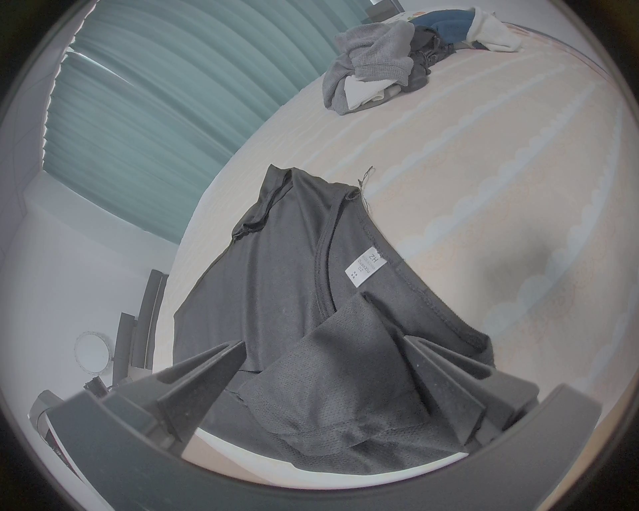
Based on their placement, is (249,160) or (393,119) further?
(249,160)

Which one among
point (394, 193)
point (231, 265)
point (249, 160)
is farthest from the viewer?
point (249, 160)

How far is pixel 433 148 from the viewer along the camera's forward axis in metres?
0.141

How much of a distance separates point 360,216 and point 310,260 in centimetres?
6.6

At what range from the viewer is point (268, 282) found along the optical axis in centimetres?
20.3

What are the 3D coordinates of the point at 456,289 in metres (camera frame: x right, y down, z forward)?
(0.091, 0.023, 0.094)

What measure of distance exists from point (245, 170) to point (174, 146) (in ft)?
4.194

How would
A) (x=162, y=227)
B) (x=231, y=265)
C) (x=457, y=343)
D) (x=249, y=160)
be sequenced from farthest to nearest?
(x=162, y=227) > (x=249, y=160) > (x=231, y=265) > (x=457, y=343)

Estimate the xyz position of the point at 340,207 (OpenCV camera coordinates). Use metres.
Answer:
(0.022, -0.050, 0.176)

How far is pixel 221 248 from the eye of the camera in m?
0.380

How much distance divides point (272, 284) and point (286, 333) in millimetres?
63

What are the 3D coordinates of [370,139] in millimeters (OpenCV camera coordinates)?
(71, -158, 203)

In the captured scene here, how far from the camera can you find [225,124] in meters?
1.053

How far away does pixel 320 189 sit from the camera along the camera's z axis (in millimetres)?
190

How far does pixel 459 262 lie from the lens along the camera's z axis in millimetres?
99

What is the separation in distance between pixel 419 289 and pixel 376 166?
14.4cm

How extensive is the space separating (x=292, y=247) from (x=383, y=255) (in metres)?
0.109

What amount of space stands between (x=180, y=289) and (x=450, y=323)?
80.1 cm

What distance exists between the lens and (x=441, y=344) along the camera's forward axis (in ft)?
0.280

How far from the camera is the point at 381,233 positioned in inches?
5.69

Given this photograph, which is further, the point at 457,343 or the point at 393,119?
the point at 393,119

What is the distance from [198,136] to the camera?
1.066m
